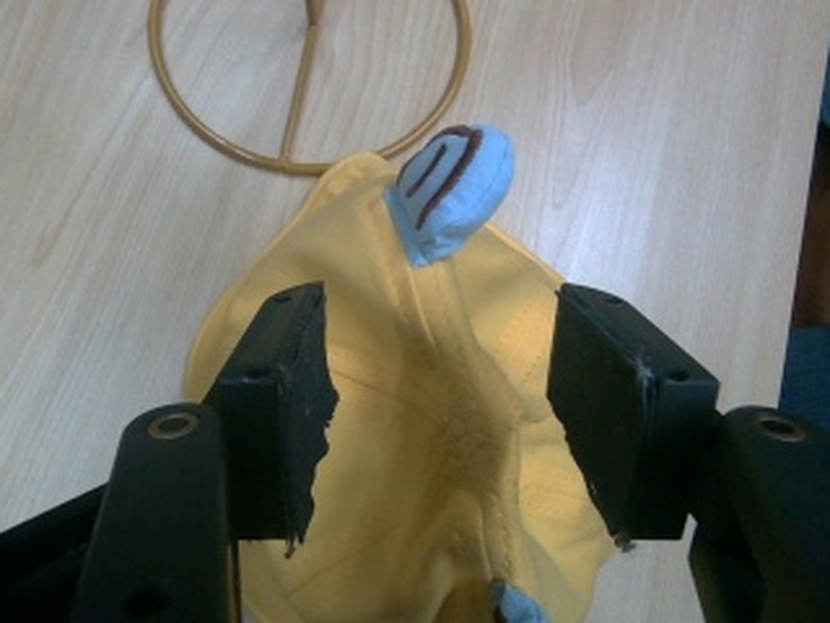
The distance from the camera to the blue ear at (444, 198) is 5 in.
